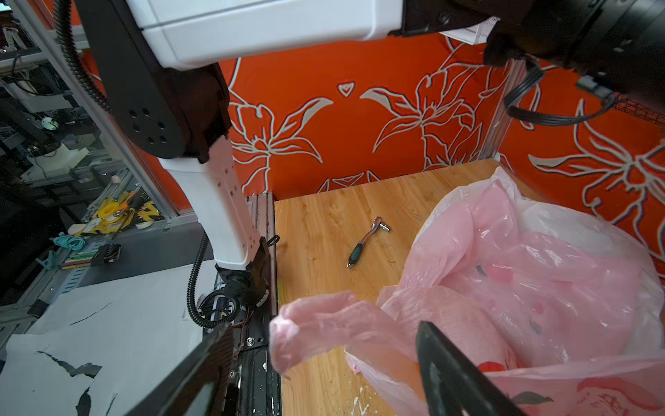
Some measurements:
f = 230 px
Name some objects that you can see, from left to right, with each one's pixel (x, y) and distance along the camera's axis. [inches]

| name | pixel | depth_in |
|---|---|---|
| teal cable bundle | [74, 243] | 24.9 |
| white paper sheet | [116, 340] | 17.8 |
| ratchet wrench | [378, 223] | 22.8 |

